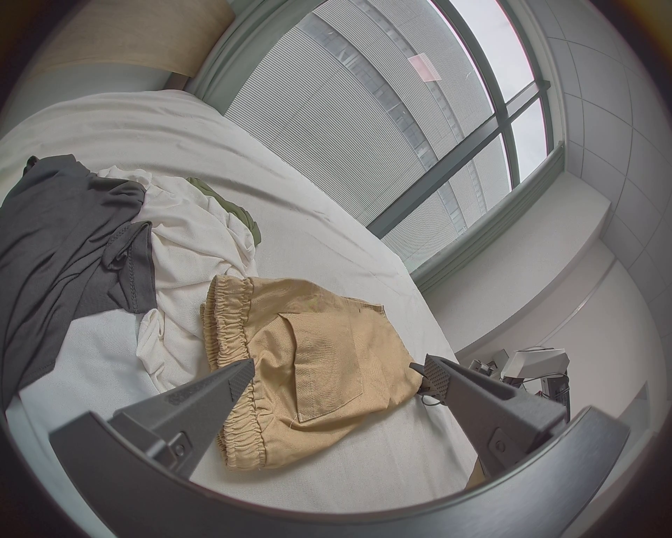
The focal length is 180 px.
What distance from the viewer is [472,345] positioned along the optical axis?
1.55m

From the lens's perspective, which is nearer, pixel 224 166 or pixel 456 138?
pixel 224 166

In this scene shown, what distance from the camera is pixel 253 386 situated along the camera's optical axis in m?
0.12

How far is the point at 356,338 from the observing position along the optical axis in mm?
323

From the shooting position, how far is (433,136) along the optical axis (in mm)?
1063

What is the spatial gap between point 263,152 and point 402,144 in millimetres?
959

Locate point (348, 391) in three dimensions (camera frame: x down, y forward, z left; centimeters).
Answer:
(15.1, 19.9, -1.6)

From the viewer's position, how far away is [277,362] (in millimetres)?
150

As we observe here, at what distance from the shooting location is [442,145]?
1.12 metres

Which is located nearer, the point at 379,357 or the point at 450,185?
the point at 379,357

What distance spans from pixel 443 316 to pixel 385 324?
5.597ft

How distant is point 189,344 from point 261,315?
0.232ft

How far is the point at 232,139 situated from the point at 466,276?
228.5 centimetres

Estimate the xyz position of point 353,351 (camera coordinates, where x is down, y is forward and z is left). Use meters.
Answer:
(0.126, 0.264, -0.028)

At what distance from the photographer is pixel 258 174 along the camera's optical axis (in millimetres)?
486

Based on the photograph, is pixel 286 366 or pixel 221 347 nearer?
pixel 221 347

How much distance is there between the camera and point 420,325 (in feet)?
2.46

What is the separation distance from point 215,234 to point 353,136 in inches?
46.45

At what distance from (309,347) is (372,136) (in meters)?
1.30

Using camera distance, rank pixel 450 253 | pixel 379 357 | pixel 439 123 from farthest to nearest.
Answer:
pixel 450 253, pixel 439 123, pixel 379 357

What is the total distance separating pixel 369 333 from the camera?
37.7 cm

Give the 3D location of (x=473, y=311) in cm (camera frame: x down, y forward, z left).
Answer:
(43.6, 158.4, -144.1)

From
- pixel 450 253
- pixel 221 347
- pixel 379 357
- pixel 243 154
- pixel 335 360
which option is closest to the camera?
pixel 221 347
